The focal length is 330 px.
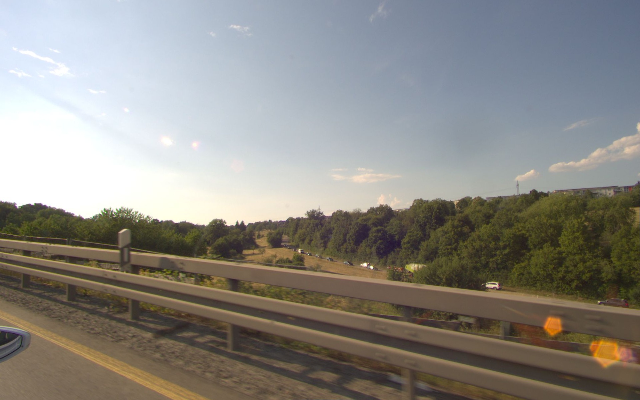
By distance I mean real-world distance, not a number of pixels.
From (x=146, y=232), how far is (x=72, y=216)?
10006 millimetres

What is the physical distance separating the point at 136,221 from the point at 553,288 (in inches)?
3446

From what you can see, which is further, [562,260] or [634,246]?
[562,260]

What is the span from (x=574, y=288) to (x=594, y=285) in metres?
3.44

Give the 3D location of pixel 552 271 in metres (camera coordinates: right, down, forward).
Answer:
(52.14, 14.15, 73.38)

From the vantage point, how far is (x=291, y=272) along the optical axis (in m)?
67.0

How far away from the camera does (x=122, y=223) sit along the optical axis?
5349cm

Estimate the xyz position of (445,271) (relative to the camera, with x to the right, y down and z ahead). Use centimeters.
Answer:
(1613, 809, 4208)

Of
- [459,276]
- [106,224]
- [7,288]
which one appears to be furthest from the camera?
[106,224]

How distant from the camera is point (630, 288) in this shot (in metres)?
65.3

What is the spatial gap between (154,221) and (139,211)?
9.99 feet

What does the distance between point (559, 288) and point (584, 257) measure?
27.5 ft

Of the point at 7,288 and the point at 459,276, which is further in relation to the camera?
the point at 459,276

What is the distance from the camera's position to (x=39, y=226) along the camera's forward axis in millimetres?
46261

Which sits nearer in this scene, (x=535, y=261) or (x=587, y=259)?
(x=587, y=259)

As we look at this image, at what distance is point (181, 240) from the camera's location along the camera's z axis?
2149 inches

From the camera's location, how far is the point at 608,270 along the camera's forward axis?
215ft

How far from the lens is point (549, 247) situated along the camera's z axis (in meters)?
74.3

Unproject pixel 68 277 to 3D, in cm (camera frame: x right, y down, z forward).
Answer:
(-391, 106, 508)

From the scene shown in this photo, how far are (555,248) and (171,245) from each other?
85.5 m

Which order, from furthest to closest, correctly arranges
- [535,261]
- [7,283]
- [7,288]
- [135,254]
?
[535,261]
[7,283]
[7,288]
[135,254]

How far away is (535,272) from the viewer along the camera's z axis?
7481cm

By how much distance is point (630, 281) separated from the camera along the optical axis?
6361cm
